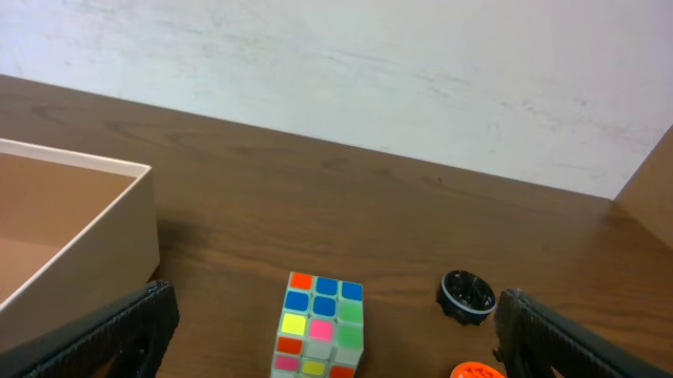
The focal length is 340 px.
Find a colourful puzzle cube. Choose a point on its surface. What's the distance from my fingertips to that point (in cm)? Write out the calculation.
Where the fingertips would meet: at (332, 312), depth: about 9.5 cm
Colourful puzzle cube: at (319, 350), depth: about 21.4 cm
Forward = object depth - fingertip depth = 21.4 - 9.5 = 11.9 cm
Right of the fingertips: about -0.9 cm
Down from the fingertips: about 6.8 cm
Distance = sqrt(forward^2 + right^2 + down^2) = sqrt(11.9^2 + (-0.9)^2 + 6.8^2) = 13.7 cm
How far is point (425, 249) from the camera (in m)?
0.40
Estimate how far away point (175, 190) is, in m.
0.40
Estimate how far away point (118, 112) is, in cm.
54.5
